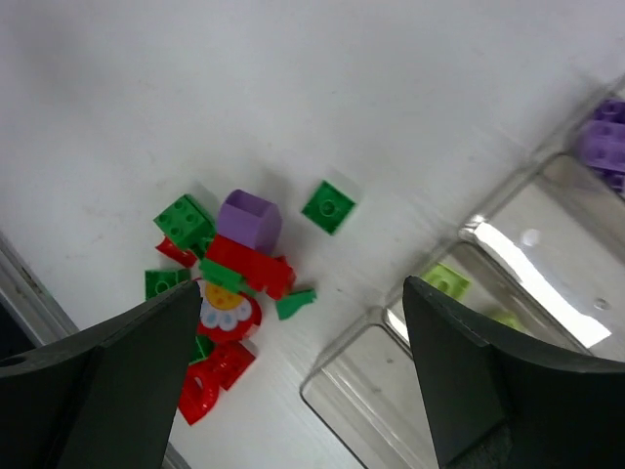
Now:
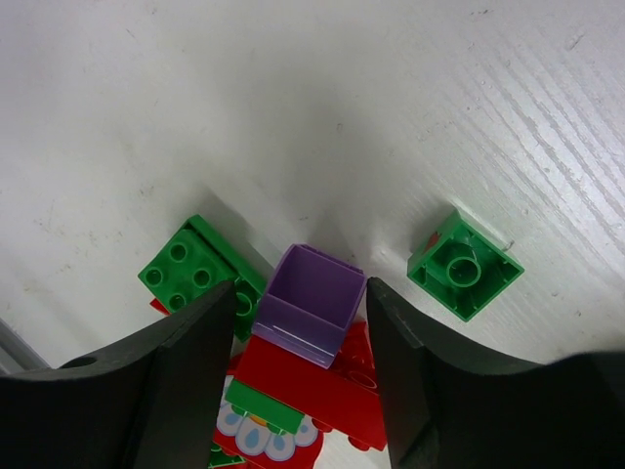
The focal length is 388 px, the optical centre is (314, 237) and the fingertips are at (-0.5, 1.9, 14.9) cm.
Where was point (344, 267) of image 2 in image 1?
[263, 200]
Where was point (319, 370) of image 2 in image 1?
[250, 251]
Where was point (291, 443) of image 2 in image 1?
[235, 318]
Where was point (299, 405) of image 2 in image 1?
[238, 269]
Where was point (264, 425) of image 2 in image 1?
[219, 308]
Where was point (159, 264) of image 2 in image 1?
[167, 212]
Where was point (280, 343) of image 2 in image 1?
[229, 236]
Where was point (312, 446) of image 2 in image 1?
[248, 320]
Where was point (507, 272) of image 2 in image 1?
[347, 205]
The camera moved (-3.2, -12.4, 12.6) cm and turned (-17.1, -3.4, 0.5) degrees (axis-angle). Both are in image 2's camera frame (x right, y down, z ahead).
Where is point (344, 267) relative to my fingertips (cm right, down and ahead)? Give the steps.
In image 1: (263, 200)
Lens distortion: small
Without the rotation = (263, 200) rotated by (17.1, 3.4, -0.5) degrees = (283, 77)
Shift in y = 77 - 267 = -190 px
Pixels from centre = 77 - 237 = -160 px
Depth = (focal length × move down - pixels from centre × move ahead) / shift = (388 × (-12.4) - (-160) × 12.6) / (-190) = (-4811.2 - (-2016)) / (-190) = -2795.2 / (-190) = 14.7 cm
Right of the camera = (x - centre x) × depth / focal length = (344 - 314) × 14.7 / 388 = 1.1 cm
Down from the camera = (y - centre y) × depth / focal length = (267 - 237) × 14.7 / 388 = 1.1 cm
Offset = (right, down, depth) - fingertips = (1.1, 1.1, 14.7) - (-0.5, 1.9, 14.9) = (1.6, -0.8, -0.2) cm
Between the fingers? yes
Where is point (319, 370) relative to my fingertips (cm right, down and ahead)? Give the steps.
In image 1: (250, 251)
Lens distortion: small
Without the rotation = (250, 251) rotated by (17.1, 3.4, -0.5) degrees = (271, 134)
Shift in y = 134 - 370 = -236 px
Pixels from centre = 134 - 237 = -103 px
Depth = (focal length × move down - pixels from centre × move ahead) / shift = (388 × (-12.4) - (-103) × 12.6) / (-236) = (-4811.2 - (-1297.8)) / (-236) = -3513.4 / (-236) = 14.9 cm
Right of the camera = (x - centre x) × depth / focal length = (319 - 314) × 14.9 / 388 = 0.2 cm
Down from the camera = (y - centre y) × depth / focal length = (370 - 237) × 14.9 / 388 = 5.1 cm
Offset = (right, down, depth) - fingertips = (0.2, 5.1, 14.9) - (-0.5, 1.9, 14.9) = (0.7, 3.2, 0.0) cm
Between the fingers? no
